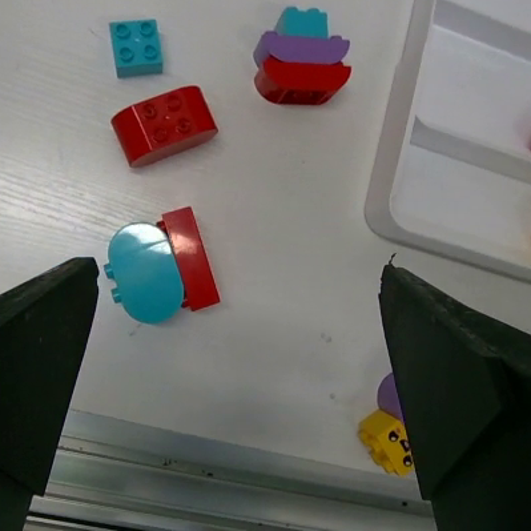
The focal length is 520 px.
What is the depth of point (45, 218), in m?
0.34
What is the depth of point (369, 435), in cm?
35.1
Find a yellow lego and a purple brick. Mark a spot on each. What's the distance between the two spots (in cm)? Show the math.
Yellow lego: at (382, 431), depth ~ 34.0 cm
Purple brick: at (288, 48), depth ~ 35.4 cm
Gap across the image ~ 26.2 cm
Depth gap = 35.4 - 34.0 = 1.4 cm
Distance = sqrt(gap across the image**2 + depth gap**2) = sqrt(26.2**2 + 1.4**2) = 26.2 cm
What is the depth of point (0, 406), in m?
0.10
